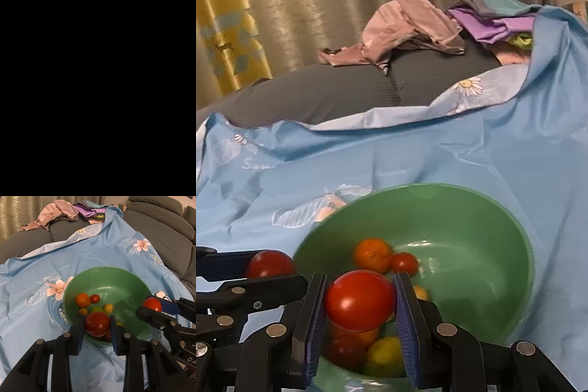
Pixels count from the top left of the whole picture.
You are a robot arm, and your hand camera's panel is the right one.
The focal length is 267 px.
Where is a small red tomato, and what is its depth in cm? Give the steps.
Location: (404, 263)
Endpoints: (390, 260), (419, 266)
Span in pixels = √((419 − 390)² + (266 − 260)²) = 30 px
Actual span ≈ 3.1 cm
Distance from the camera = focal length × actual span / span in pixels = 267 × 3.1 / 30 = 27.6 cm
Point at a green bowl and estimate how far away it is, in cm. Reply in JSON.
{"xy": [453, 189], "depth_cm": 25.8}
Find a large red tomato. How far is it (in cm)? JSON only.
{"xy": [270, 263], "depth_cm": 15.1}
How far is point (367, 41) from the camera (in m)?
0.566
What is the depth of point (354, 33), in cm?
86.9
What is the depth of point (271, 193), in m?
0.509
